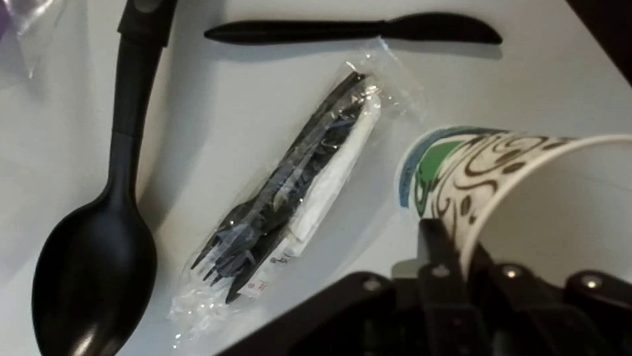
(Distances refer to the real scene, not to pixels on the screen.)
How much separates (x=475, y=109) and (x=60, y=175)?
243mm

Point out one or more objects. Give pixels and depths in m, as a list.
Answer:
- black knife [356,30]: 0.268 m
- black spoon [94,287]: 0.281 m

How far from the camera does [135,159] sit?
271 mm

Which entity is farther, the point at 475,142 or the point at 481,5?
the point at 481,5

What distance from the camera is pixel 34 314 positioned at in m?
0.279

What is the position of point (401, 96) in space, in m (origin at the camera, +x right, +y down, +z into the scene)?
(0.049, -0.046, 0.278)

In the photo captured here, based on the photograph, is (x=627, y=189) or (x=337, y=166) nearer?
(x=627, y=189)

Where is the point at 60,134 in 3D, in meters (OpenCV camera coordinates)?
(-0.143, -0.024, 0.290)

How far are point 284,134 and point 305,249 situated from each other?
72 millimetres

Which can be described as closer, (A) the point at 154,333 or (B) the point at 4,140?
(B) the point at 4,140

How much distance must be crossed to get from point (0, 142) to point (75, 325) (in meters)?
0.112

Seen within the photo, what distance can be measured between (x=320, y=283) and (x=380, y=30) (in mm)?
155

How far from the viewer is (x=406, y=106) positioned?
27.9 centimetres

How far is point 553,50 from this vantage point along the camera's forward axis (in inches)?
10.62

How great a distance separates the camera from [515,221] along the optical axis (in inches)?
7.63

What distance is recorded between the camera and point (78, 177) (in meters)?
0.295

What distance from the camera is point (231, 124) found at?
0.937ft

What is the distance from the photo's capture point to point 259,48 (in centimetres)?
27.5
